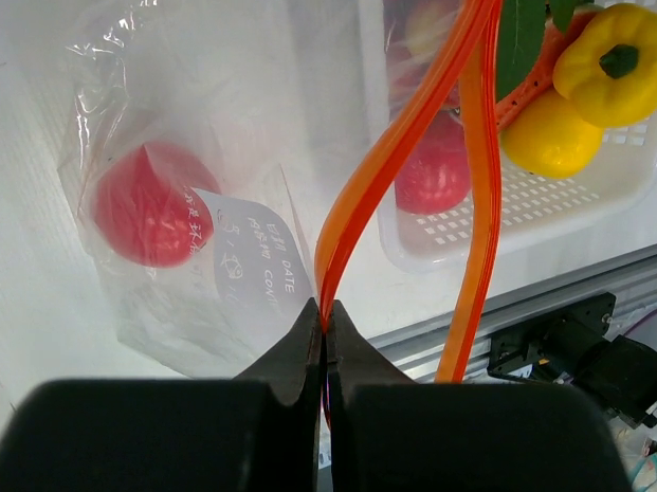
[request] From this vantage point, how far off is the point at column 631, row 280?
[reply] Approx. 0.558 metres
[request] Tell me the distance from the viewpoint to the point at column 390, row 347.
[reply] Approx. 0.459 metres
[request] Compute the depth of the point at column 175, row 352 in camera coordinates.
[reply] Approx. 0.367 metres
[request] What's the distance from my viewpoint to the point at column 214, row 13?
[reply] Approx. 0.284 metres
[request] What's the length of the vector from the point at column 390, row 347 to the point at column 244, row 47?
[reply] Approx. 0.330 metres
[request] Which is nearer to us in this shot, the point at column 488, row 357 or the point at column 188, row 89?
[reply] The point at column 188, row 89
[request] Where along the depth axis is the point at column 244, row 47, counting from the camera?
[reply] Approx. 0.298 metres
